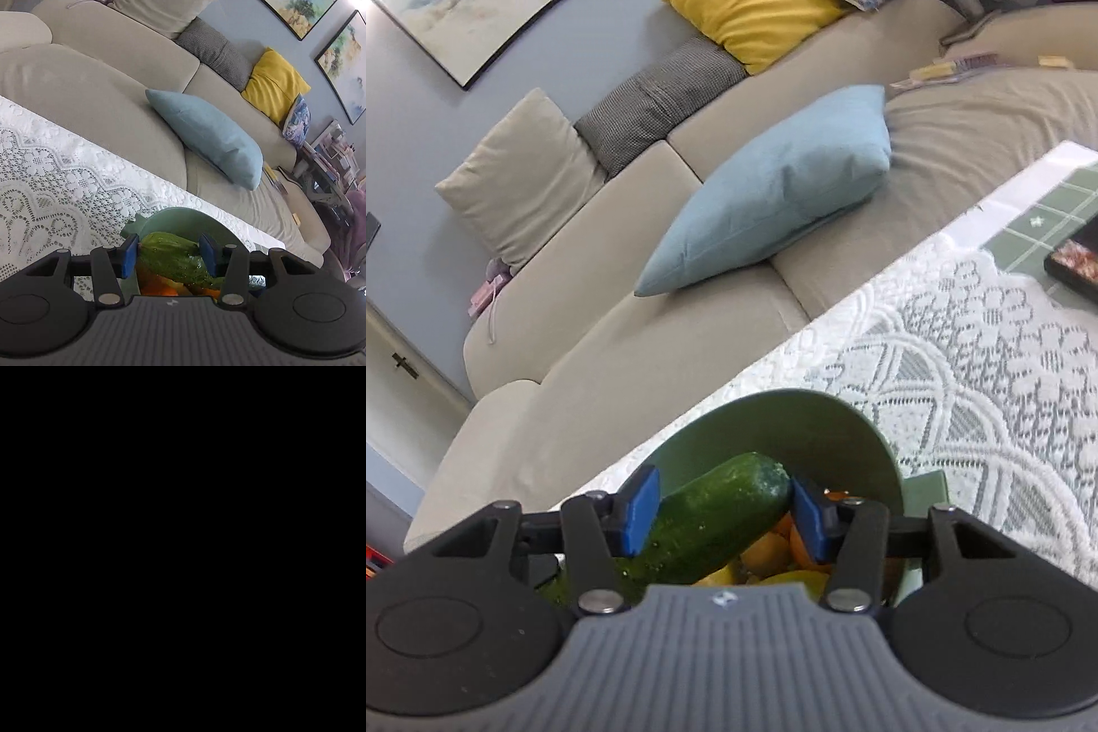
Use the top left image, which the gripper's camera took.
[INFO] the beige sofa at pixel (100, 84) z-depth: 55 cm.
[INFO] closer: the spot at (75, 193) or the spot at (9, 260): The spot at (9, 260).
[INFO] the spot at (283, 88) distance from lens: 116 cm.
